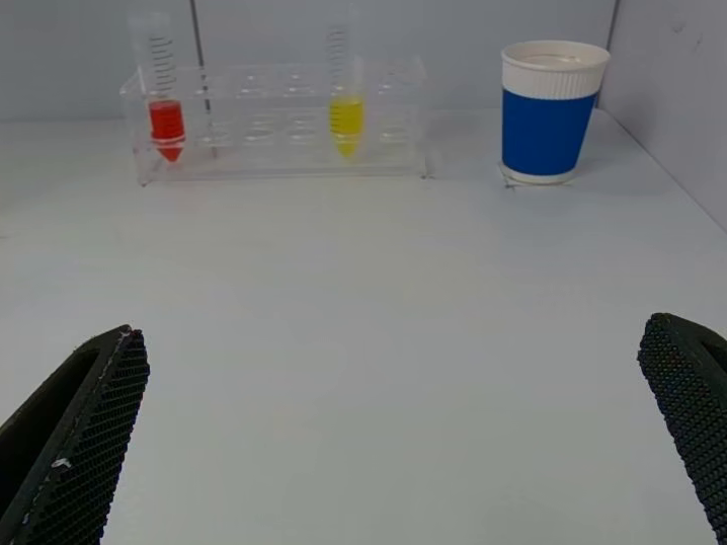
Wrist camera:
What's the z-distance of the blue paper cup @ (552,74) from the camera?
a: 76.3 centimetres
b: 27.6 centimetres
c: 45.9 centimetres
c: 45.9 centimetres
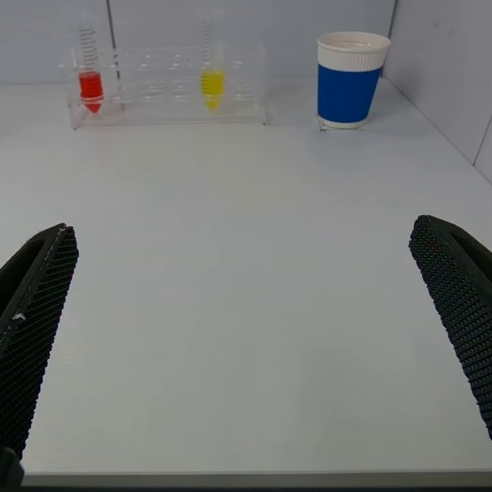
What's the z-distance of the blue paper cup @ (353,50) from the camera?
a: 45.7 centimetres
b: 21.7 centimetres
a: 45.7 centimetres
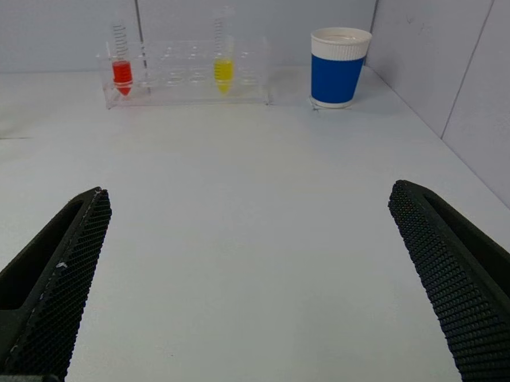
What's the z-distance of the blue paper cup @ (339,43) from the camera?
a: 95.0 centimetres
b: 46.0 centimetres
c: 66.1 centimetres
b: 46.0 centimetres
